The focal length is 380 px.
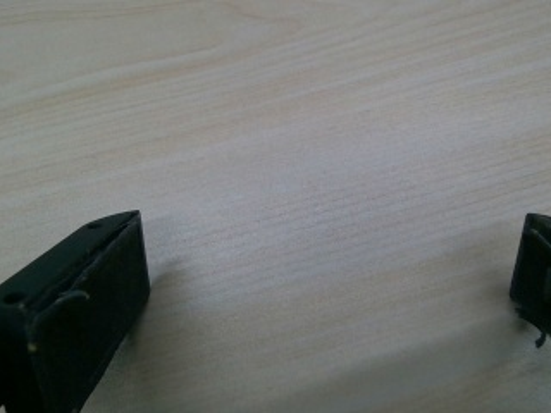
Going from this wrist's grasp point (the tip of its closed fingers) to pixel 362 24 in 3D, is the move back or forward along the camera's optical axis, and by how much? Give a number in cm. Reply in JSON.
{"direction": "forward", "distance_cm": 2.8}

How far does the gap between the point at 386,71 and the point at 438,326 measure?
87 mm

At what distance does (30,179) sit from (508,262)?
5.63 inches

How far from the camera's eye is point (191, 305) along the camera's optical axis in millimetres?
99

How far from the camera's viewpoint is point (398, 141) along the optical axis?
0.117 metres

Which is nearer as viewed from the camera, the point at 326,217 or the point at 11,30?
the point at 326,217

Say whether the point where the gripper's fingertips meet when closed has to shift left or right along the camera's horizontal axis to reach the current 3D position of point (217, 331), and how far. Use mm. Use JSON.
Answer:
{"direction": "left", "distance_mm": 31}

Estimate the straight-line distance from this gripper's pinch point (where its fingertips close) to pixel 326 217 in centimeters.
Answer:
0.7

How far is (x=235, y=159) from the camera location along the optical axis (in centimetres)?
11.8

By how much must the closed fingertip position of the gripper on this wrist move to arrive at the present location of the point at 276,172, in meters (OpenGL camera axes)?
(-0.016, 0.018, -0.002)

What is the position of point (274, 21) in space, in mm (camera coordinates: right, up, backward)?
(0, 72, -144)

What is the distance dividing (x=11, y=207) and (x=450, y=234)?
0.423 feet

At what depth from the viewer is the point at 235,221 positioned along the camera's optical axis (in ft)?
0.357

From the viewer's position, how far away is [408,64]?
131 mm

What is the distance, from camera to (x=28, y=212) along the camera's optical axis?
114 mm

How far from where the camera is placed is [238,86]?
131mm

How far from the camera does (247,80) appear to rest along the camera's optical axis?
13.2cm

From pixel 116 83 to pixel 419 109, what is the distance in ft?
0.345

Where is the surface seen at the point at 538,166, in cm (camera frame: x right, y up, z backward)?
(8.1, 1.2, -11.0)

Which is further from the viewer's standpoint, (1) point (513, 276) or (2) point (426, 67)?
(2) point (426, 67)

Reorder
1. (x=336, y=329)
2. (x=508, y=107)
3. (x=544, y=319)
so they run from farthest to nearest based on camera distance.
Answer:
(x=508, y=107)
(x=336, y=329)
(x=544, y=319)

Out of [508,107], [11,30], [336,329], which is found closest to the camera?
[336,329]

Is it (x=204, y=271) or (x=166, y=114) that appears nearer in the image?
(x=204, y=271)

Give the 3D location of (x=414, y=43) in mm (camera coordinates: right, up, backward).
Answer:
(52, 60, -136)

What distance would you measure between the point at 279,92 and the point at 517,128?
0.260 ft

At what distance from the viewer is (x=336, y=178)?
0.113 meters

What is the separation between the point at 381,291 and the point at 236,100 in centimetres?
7.8
